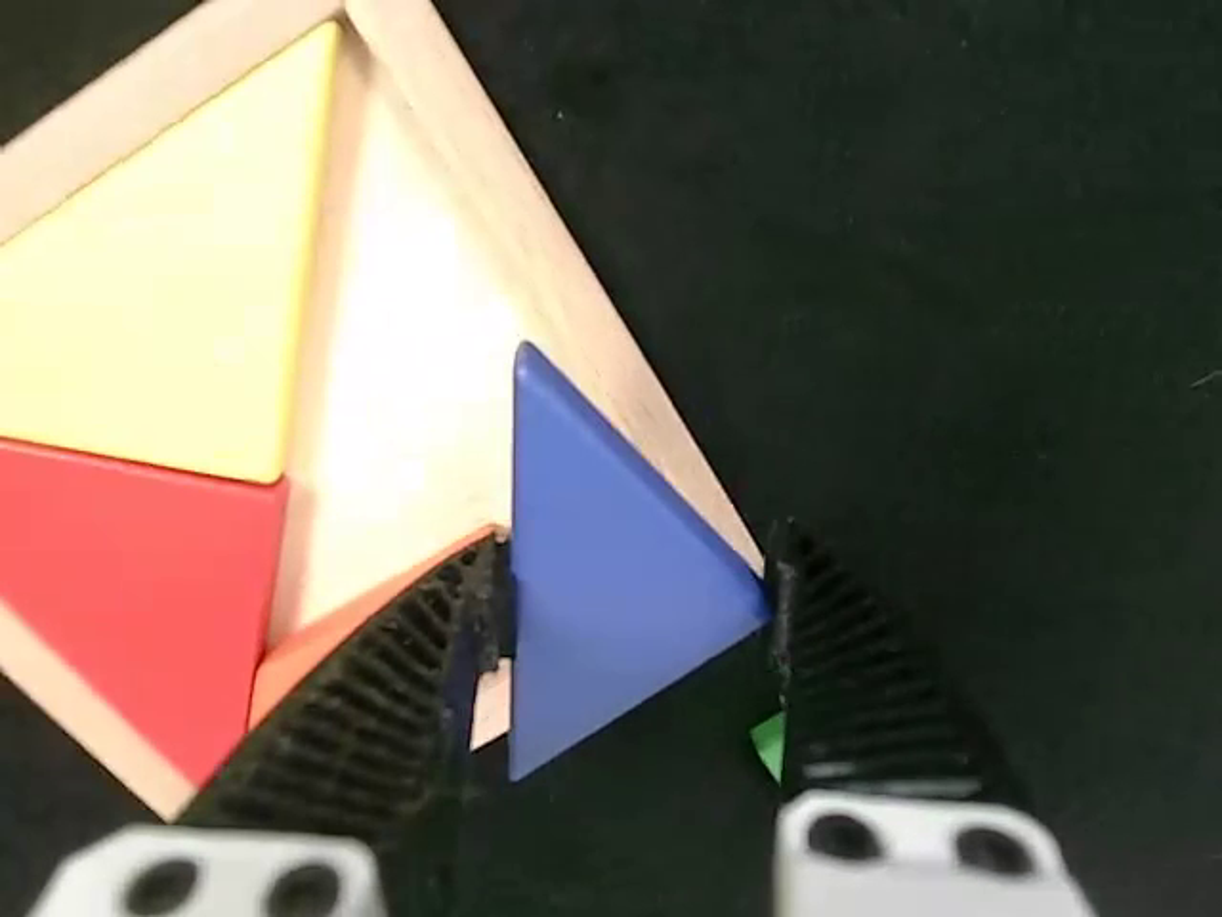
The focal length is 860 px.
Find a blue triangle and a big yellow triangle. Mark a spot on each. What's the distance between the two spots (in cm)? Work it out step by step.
Blue triangle: pixel (634, 593), depth ≈ 13.1 cm
Big yellow triangle: pixel (149, 297), depth ≈ 13.7 cm
Difference across the image ≈ 8.9 cm
Depth difference = 13.7 − 13.1 = 0.6 cm
Straight-line distance = √(difference across the image² + depth difference²) = √(8.9² + 0.6²) = 8.9 cm
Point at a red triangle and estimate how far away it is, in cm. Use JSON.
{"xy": [138, 568], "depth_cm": 15.3}
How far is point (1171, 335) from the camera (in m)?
0.163
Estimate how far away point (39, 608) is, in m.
0.154
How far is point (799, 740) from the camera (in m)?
0.090
